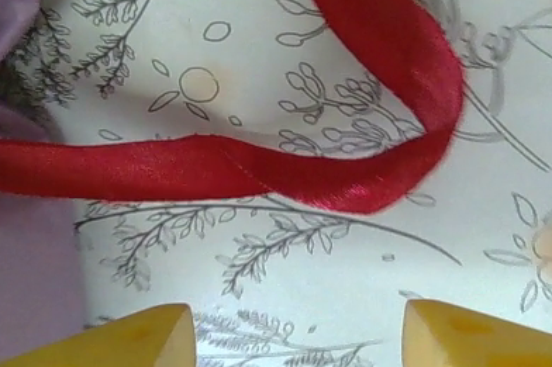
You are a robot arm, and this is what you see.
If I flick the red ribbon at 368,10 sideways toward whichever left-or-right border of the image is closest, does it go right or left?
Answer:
right
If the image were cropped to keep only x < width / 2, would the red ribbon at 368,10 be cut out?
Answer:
yes
